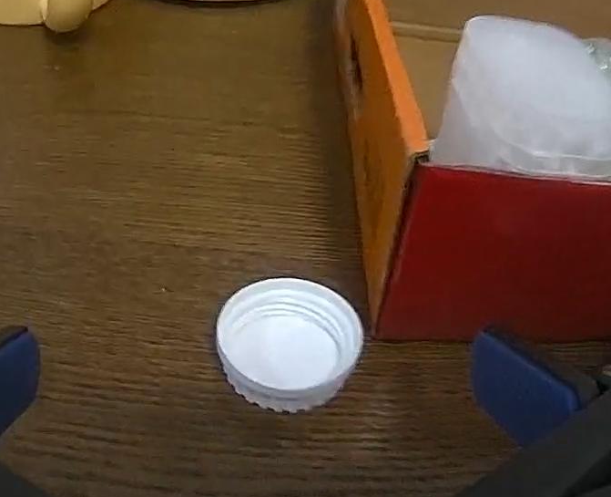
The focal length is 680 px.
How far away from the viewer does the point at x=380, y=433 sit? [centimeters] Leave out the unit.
19.2

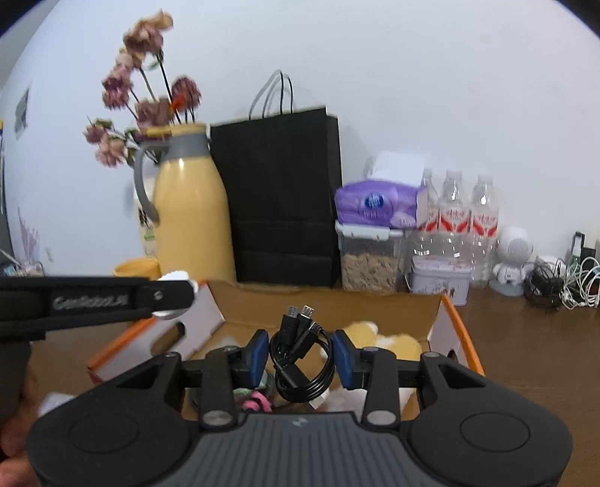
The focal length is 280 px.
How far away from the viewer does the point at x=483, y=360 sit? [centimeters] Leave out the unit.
28.5

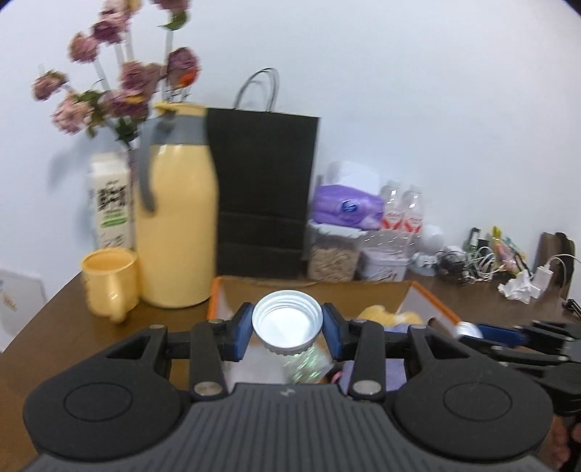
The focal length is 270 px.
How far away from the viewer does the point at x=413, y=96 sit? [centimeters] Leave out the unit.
57.5

